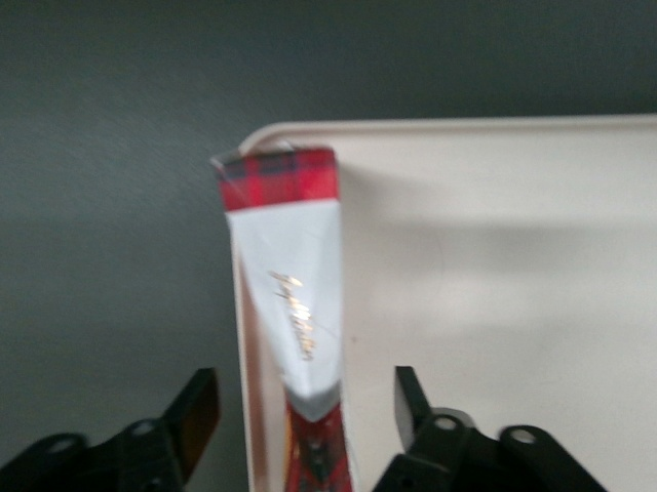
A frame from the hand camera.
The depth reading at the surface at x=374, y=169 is 233mm.
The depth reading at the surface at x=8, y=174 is 232mm.
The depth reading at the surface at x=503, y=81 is 226mm.
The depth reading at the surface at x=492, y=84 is 227mm.
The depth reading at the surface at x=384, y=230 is 238mm.
